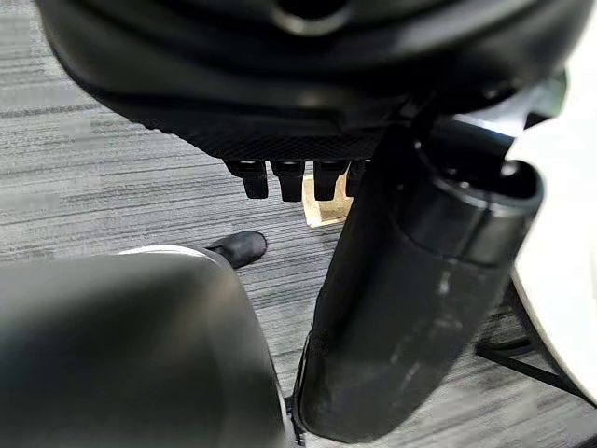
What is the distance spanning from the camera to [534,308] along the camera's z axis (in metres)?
0.27

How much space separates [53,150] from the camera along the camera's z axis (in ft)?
1.75

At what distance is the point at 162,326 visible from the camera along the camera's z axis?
2.42 inches

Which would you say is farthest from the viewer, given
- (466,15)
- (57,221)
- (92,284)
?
(57,221)

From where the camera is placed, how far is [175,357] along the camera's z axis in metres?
0.06

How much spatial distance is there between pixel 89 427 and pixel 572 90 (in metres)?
0.46

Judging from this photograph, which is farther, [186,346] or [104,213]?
[104,213]

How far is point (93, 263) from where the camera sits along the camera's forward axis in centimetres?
7.1

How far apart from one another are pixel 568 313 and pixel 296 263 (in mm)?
433

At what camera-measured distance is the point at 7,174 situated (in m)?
0.51

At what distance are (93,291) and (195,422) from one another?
0.04m

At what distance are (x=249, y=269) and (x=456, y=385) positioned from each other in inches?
21.80

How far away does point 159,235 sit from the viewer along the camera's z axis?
21.85 inches

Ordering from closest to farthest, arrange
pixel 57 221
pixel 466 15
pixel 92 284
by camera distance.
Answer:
pixel 466 15
pixel 92 284
pixel 57 221

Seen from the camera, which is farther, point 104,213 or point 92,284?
point 104,213

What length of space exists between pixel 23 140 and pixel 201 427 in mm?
724

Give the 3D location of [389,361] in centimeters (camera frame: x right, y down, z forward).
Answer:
(1.6, 2.7, 6.1)

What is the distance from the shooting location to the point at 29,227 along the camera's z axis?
0.52 m

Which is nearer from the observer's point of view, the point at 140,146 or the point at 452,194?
the point at 452,194

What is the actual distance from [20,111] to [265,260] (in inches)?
21.52

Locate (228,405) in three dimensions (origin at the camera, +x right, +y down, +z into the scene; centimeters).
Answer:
(-2.3, 4.6, 7.7)

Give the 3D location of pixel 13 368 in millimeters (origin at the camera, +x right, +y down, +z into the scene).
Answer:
(-65, 29, 60)

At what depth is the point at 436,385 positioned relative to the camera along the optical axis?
2.53 inches
